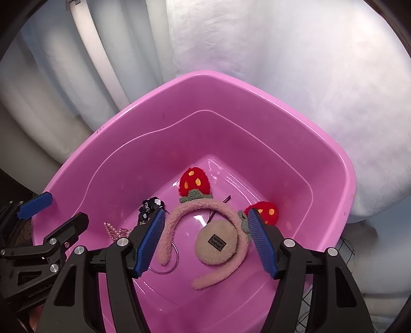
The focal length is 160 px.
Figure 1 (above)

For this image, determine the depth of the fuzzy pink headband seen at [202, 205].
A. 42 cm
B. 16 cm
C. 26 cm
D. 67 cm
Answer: C
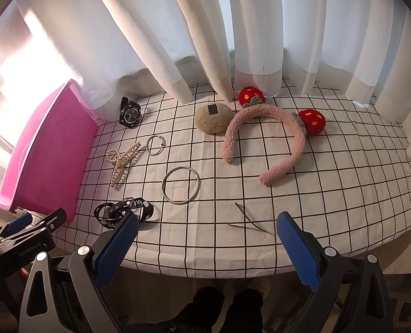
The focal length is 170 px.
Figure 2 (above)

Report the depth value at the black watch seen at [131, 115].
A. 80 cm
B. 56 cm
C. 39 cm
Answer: C
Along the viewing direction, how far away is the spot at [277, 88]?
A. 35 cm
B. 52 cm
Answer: A
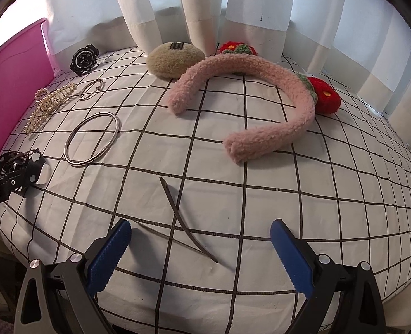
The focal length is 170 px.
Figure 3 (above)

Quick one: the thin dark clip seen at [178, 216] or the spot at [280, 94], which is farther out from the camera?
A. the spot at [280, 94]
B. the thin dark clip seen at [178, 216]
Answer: A
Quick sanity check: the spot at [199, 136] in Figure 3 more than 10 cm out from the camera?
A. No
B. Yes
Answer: B
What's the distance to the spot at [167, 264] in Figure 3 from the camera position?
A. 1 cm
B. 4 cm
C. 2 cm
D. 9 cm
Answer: D
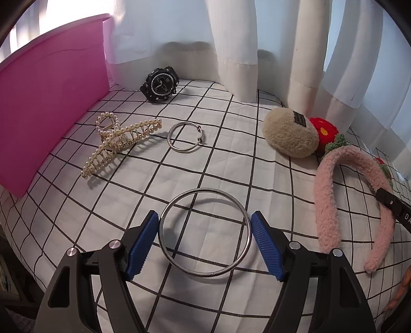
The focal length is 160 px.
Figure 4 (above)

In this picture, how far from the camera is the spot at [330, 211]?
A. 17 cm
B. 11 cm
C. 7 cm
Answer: B
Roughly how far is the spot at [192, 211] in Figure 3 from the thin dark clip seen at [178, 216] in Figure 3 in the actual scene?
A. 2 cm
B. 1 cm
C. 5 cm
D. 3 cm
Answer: B
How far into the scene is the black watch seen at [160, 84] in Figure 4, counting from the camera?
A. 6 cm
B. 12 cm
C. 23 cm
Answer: C
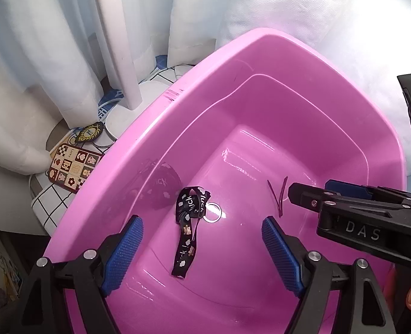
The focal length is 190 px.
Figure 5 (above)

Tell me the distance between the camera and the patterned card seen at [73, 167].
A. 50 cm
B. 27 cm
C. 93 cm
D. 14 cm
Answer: B
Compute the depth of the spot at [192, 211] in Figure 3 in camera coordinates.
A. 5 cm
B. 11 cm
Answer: B
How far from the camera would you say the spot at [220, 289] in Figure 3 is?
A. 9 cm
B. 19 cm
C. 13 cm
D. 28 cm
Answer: A
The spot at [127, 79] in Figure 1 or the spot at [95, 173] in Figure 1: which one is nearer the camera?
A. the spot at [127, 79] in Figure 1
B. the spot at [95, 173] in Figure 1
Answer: B
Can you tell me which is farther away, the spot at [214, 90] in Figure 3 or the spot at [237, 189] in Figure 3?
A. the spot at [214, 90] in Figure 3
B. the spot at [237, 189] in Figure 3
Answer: A
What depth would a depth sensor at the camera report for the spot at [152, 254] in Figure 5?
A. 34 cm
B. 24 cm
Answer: B
